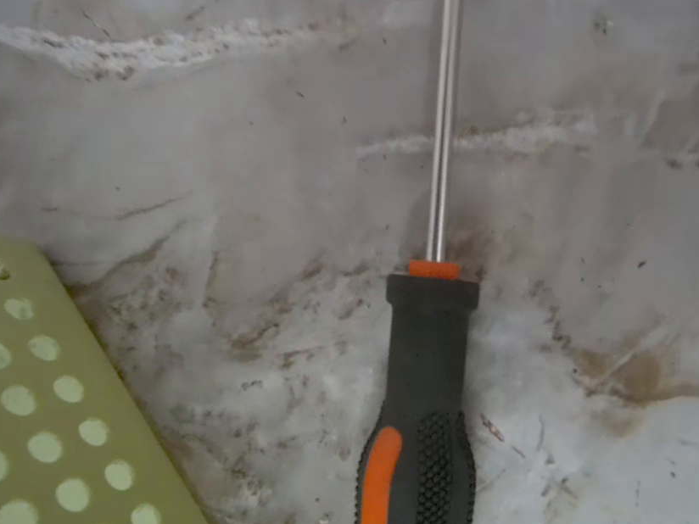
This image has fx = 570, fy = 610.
**Question:** the spot at pixel (321,235) further than 10 cm from cam
Answer yes or no.
**Answer:** yes

**Question:** the spot at pixel (192,482) further than 11 cm from cam
Answer yes or no.
**Answer:** yes

**Question:** the spot at pixel (645,158) further than 20 cm from cam
Answer yes or no.
**Answer:** no

**Question:** the screwdriver at (415,487) further than 17 cm from cam
Answer yes or no.
**Answer:** no

**Question:** the spot at pixel (357,267) further than 10 cm from cam
Answer yes or no.
**Answer:** yes

**Question:** the spot at pixel (86,396) further than 27 cm from cam
Answer yes or no.
**Answer:** no

**Question:** Give me the range from the camera to the spot at pixel (321,197). No need to be exact.
**Answer:** 18 cm or so.

**Question:** Guess how far the spot at pixel (312,129) is from the lens. No need to be exact.
**Answer:** Around 18 cm.

